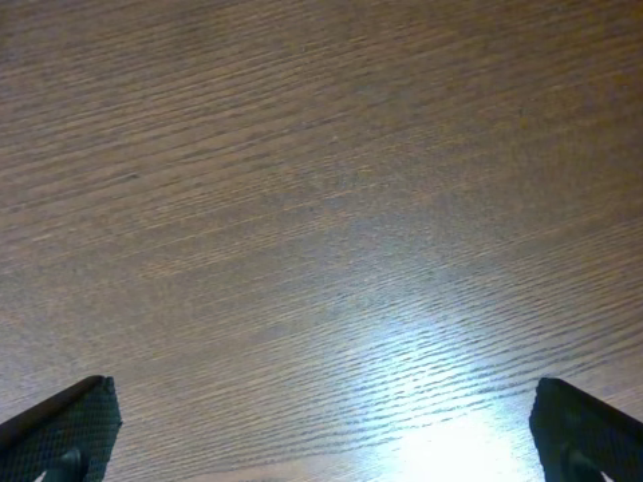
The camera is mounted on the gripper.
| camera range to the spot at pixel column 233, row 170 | 20.4 centimeters |
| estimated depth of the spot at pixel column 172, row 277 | 21.2 centimeters |
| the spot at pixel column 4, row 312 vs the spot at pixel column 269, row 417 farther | the spot at pixel column 269, row 417 |
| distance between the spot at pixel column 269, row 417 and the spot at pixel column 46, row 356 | 11.7 centimeters |
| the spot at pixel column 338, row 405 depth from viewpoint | 24.2 centimeters |
